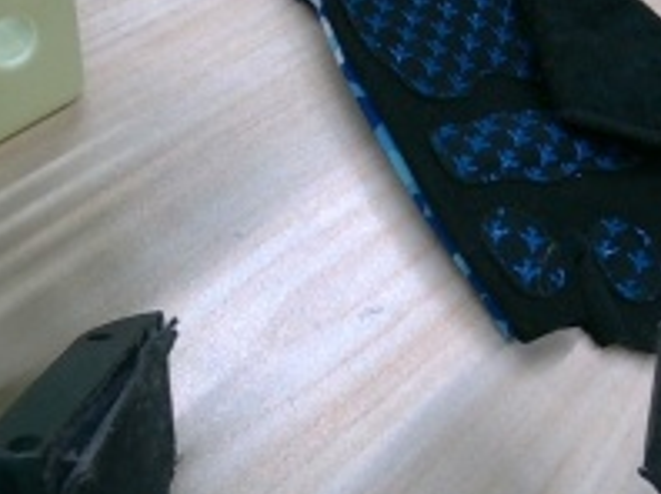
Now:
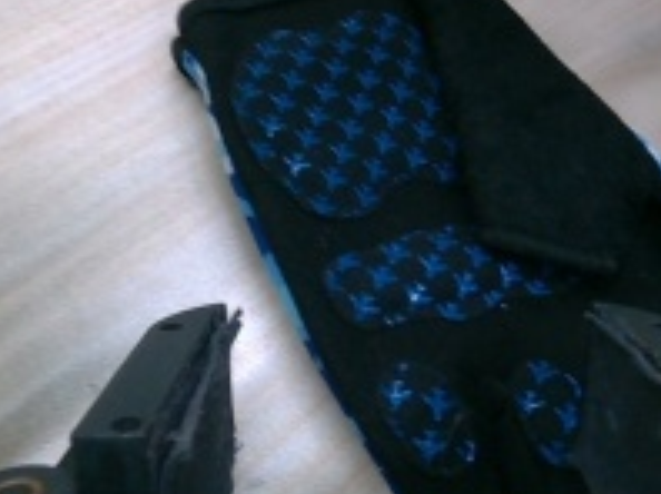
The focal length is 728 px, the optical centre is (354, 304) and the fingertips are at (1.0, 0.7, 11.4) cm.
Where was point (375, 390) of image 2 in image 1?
[479, 228]
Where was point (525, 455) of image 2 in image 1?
[603, 290]
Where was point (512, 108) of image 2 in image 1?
[579, 14]
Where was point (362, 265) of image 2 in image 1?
[460, 134]
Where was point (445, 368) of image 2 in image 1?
[536, 213]
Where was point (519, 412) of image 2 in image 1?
[597, 257]
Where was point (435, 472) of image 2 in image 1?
[533, 292]
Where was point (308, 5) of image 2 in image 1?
out of view
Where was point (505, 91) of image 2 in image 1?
[572, 1]
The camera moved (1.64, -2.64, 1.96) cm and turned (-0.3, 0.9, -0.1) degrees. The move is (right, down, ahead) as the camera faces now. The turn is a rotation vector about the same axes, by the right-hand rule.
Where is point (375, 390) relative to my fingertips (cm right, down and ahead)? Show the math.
Same point in image 1: (479, 228)
Lens distortion: small
Without the rotation = (479, 228) rotated by (0.3, -0.9, 0.1) degrees = (467, 225)
Parallax in y = 225 - 390 = -165 px
Pixels from centre = 225 - 304 = -79 px
Depth = (focal length * move down - pixels from centre * move ahead) / parallax = (728 * (-2.64) - (-79) * 1.96) / (-165) = (-1921.92 - (-154.84)) / (-165) = -1767.08 / (-165) = 10.7 cm
Right of the camera = (x - centre x) * depth / focal length = (375 - 354) * 10.7 / 728 = 0.3 cm
Down from the camera = (y - centre y) * depth / focal length = (390 - 304) * 10.7 / 728 = 1.3 cm
From the fingertips = (right, down, depth) - fingertips = (0.3, 1.3, 10.7) - (1.0, 0.7, 11.4) = (-0.7, 0.6, -0.7) cm
Between the fingers? yes
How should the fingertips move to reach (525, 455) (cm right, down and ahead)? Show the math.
Same point in image 1: (603, 290)
Lens distortion: small
Without the rotation = (603, 290) rotated by (0.3, -0.9, 0.1) degrees = (590, 287)
Parallax in y = 287 - 455 = -168 px
Pixels from centre = 287 - 304 = -17 px
Depth = (focal length * move down - pixels from centre * move ahead) / parallax = (728 * (-2.64) - (-17) * 1.96) / (-168) = (-1921.92 - (-33.32)) / (-168) = -1888.6 / (-168) = 11.2 cm
Right of the camera = (x - centre x) * depth / focal length = (525 - 354) * 11.2 / 728 = 2.6 cm
Down from the camera = (y - centre y) * depth / focal length = (455 - 304) * 11.2 / 728 = 2.3 cm
From the fingertips = (right, down, depth) - fingertips = (2.6, 2.3, 11.2) - (1.0, 0.7, 11.4) = (1.6, 1.6, -0.2) cm
Between the fingers? maybe
